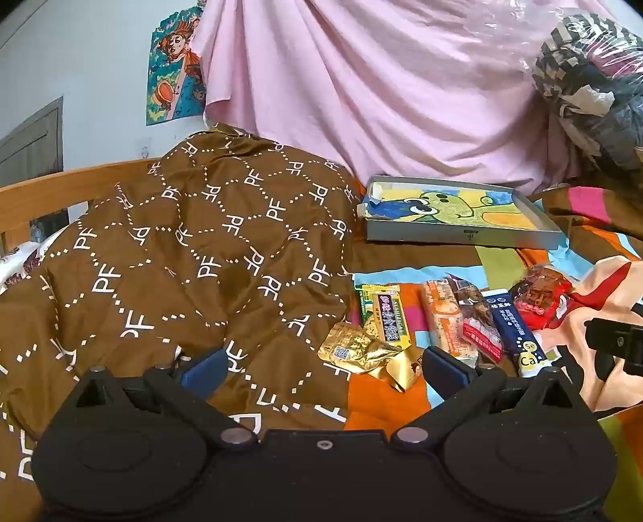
greater camera distance (the point at 294,119, the crumpled gold foil packet @ 354,349): point at 294,119
the point at 387,74 distance from lens (inches): 22.3
est. distance the crumpled gold foil packet @ 354,349 to the point at 527,139 (inches): 28.4
the point at 74,229 z distance from camera (inches): 9.4
depth of the point at 478,115 (inches): 22.7
the point at 443,367 depth estimate (inches): 4.3
larger camera distance the point at 225,337 or the point at 527,139: point at 527,139
